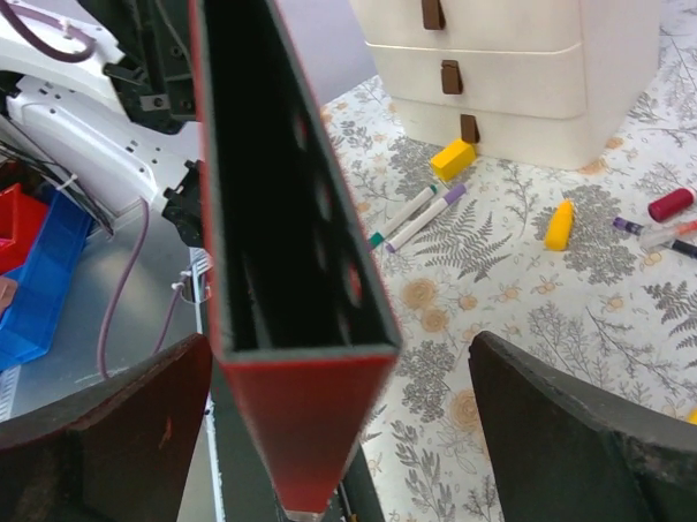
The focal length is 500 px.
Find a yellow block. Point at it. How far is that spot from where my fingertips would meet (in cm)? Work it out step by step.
Where the fingertips would meet: at (340, 343), depth: about 14.9 cm
Yellow block: at (455, 156), depth: about 61.2 cm
Forward = object depth - fingertip depth = 61.2 - 14.9 = 46.3 cm
Right of the fingertips: about 13.9 cm
Down from the fingertips: about -17.3 cm
Total distance = sqrt(forward^2 + right^2 + down^2) = sqrt(46.3^2 + 13.9^2 + (-17.3)^2) = 51.3 cm
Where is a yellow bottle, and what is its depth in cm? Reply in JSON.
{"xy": [560, 224], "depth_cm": 50.4}
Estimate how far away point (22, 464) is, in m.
0.063
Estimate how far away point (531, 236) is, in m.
0.530
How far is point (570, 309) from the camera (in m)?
0.466
